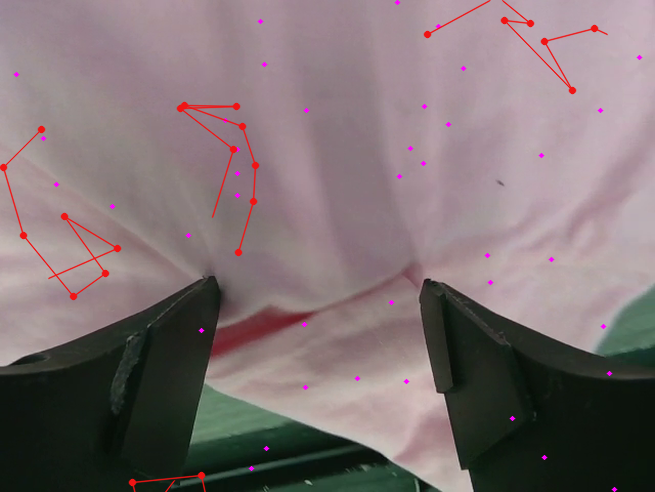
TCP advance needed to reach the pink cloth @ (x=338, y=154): 3.6cm
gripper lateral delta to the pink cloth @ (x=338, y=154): 0.6cm right
